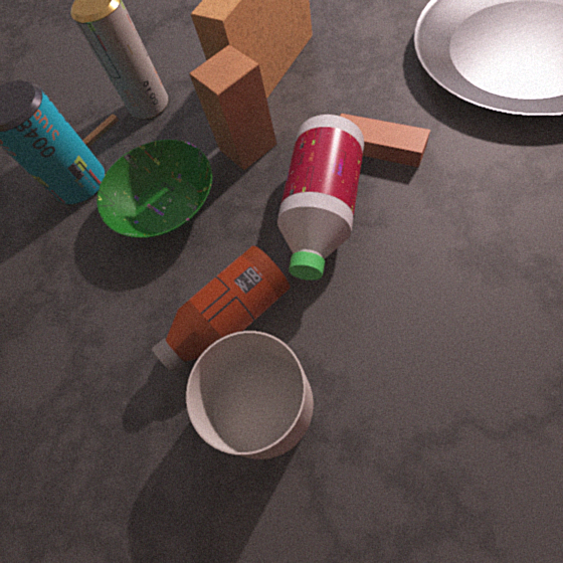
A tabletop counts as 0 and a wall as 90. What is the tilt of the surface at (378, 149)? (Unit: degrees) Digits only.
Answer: 89
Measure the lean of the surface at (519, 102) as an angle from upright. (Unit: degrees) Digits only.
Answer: 68
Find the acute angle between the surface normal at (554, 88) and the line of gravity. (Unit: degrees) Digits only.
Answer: 0
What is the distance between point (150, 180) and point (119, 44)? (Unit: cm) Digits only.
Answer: 14.1
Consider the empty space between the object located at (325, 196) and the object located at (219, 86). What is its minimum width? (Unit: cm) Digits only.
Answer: 4.0
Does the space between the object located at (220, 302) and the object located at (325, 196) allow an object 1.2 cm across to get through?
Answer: no
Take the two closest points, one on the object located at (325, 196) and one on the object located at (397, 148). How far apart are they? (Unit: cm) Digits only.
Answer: 1.3
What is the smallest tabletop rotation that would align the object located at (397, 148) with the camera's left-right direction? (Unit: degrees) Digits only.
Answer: 23
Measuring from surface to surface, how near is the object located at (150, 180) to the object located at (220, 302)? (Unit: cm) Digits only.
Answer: 6.9
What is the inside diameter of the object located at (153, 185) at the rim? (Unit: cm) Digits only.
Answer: 12.3
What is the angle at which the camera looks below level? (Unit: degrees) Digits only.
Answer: 63
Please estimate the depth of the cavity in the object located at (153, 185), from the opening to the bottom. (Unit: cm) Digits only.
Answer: 3.3
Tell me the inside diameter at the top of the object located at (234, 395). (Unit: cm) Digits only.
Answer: 8.5
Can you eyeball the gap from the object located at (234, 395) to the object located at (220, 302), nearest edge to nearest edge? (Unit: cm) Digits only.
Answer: 1.0
